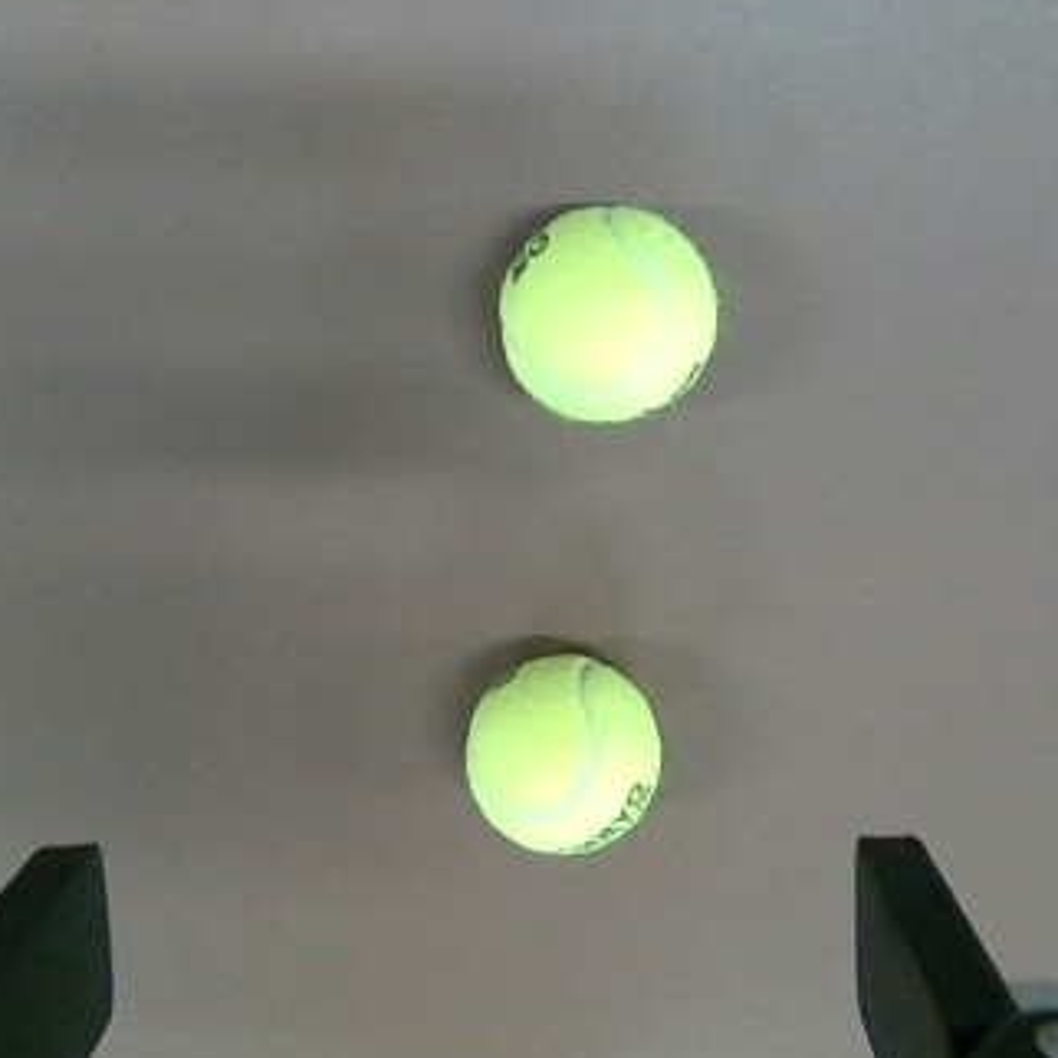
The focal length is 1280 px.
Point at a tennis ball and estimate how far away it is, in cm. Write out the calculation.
Position in the image: (606, 297)
Edges: (607, 208), (607, 422)
Apparent size = 422 - 208 = 214 px
True size ≈ 6.4 cm
Distance from the camera = focal length · true size / apparent size = 1280 · 6.4 / 214 = 38.3 cm
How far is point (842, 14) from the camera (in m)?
0.397
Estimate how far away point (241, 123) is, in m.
0.410
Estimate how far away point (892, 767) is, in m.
0.471
